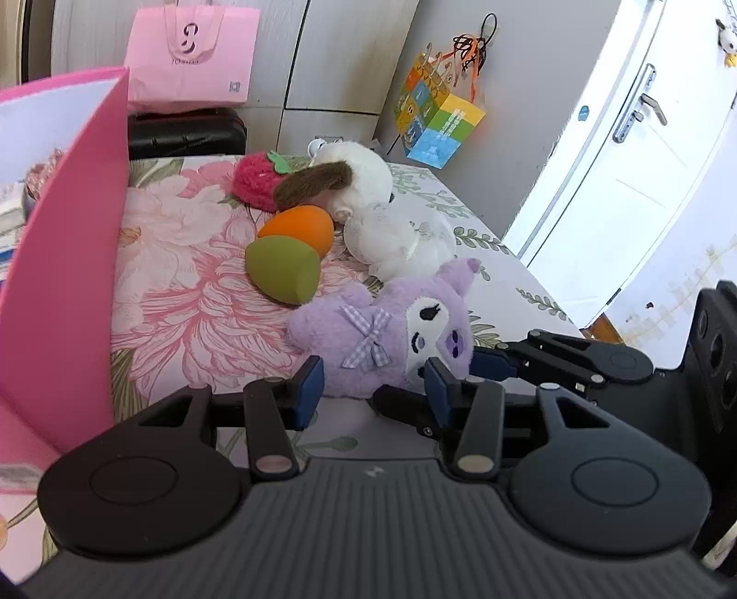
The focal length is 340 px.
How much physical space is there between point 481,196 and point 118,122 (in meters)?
0.719

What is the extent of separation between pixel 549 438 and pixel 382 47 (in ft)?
3.630

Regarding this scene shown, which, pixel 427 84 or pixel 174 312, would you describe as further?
pixel 427 84

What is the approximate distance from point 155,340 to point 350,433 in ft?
0.393

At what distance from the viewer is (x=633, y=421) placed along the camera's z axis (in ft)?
0.372

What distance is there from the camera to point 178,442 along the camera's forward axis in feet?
0.198

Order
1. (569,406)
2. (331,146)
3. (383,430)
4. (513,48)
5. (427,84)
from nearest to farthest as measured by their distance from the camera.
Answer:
(569,406)
(383,430)
(331,146)
(513,48)
(427,84)

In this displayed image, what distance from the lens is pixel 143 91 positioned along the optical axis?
0.532 m

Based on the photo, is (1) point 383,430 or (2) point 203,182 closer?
(1) point 383,430

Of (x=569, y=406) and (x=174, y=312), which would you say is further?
(x=174, y=312)

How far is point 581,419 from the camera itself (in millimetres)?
74

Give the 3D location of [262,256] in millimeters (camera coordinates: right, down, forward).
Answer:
(-66, -17, 200)

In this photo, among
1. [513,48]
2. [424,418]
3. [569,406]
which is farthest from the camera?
[513,48]

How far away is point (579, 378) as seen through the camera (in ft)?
0.490

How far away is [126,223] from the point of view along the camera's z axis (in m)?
0.216

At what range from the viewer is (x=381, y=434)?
0.555 feet

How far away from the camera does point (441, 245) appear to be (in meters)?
0.236

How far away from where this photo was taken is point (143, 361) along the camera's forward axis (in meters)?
0.152

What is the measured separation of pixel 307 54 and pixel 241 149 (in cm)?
36.0

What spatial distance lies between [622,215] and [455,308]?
94.9 centimetres

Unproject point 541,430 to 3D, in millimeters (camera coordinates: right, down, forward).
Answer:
(42, 36, 72)

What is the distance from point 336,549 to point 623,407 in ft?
0.503

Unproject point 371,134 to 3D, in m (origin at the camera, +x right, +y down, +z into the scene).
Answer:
(-0.001, -0.517, 1.110)
